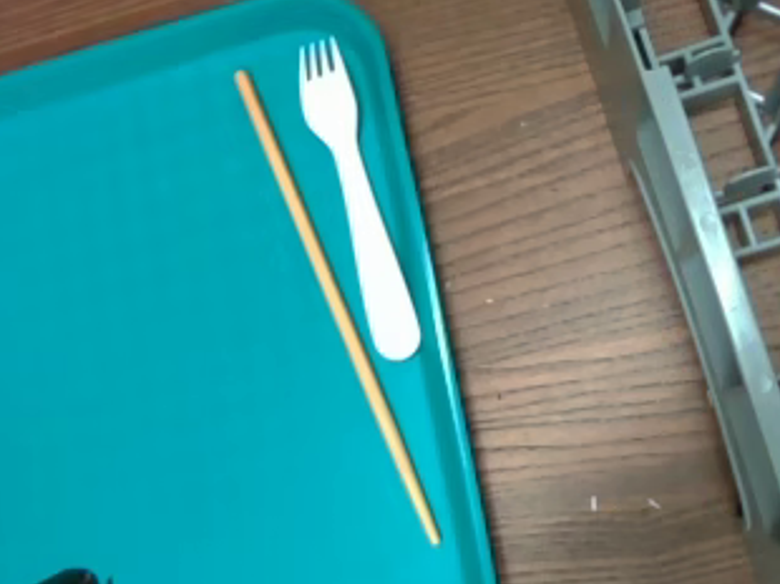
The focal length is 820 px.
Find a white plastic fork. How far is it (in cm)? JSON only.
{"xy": [325, 74], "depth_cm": 38.4}
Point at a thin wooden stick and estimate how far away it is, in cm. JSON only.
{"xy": [245, 84], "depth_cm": 39.6}
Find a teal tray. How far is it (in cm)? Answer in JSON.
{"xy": [106, 406], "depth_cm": 39.2}
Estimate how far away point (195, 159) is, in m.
0.398
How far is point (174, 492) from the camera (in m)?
0.381
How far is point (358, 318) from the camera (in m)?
0.374
